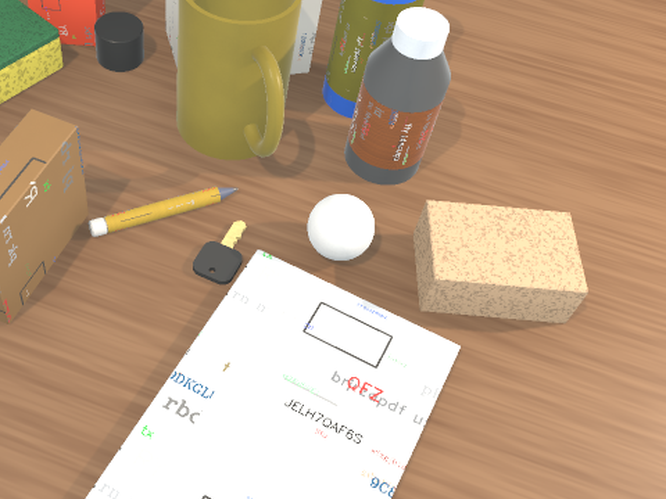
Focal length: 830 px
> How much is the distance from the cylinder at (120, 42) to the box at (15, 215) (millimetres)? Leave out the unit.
199
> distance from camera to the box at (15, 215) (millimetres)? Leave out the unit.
403
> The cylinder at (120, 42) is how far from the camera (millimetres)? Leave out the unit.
557
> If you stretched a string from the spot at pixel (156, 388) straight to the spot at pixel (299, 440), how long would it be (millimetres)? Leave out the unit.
82
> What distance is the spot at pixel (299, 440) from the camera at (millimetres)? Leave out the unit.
421
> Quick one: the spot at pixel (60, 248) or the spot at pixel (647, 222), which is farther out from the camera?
spot at pixel (647, 222)
